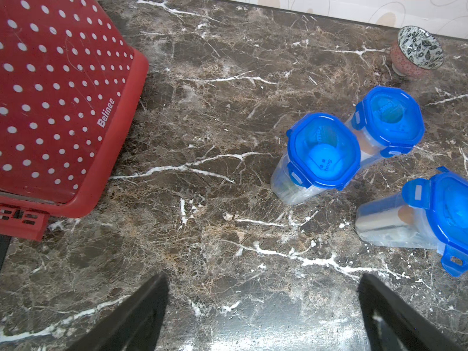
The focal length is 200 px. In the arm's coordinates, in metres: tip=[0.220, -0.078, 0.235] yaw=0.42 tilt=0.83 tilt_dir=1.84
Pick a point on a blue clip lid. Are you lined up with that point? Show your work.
Blue clip lid: at (451, 201)
Where the gripper would land if lowered straight down: (239, 262)
Offset right in the image ≈ 0.232 m
Offset up in the image ≈ 0.064 m
Image right, in the arm's axes = (cos(yaw), sin(yaw)) = (cos(0.42), sin(0.42)) = (0.913, 0.408)
Image up, in the arm's axes = (-sin(yaw), cos(yaw)) = (-0.408, 0.913)
Move = offset right * image right + offset up * image up = 0.232 * (0.913, 0.408) + 0.064 * (-0.408, 0.913) = (0.186, 0.153) m
Target = tip + move = (0.220, -0.078) + (0.186, 0.153) = (0.406, 0.075) m
Length of the move = sqrt(0.186^2 + 0.153^2) = 0.241 m
Lined up (within 0.02 m)? 0.241 >= 0.02, so no
